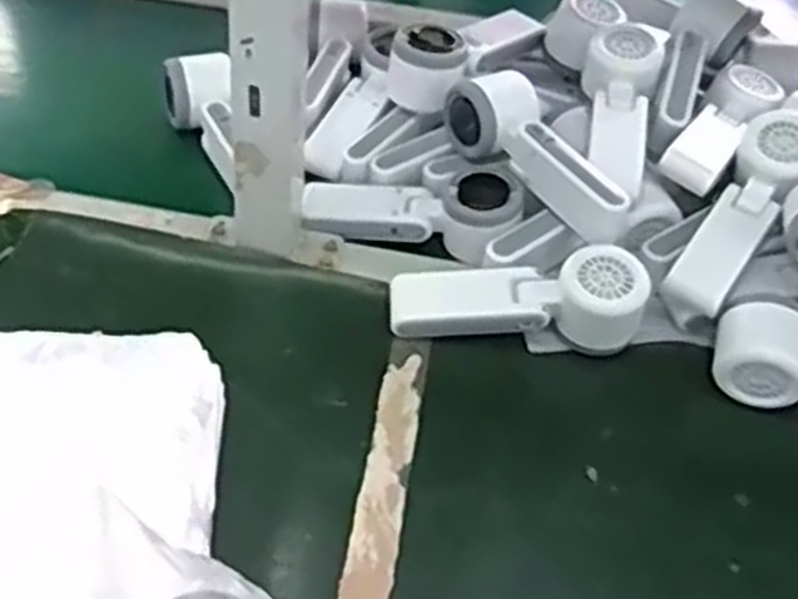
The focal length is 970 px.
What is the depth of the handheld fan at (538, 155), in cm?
70.0
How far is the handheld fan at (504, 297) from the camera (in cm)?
65.3
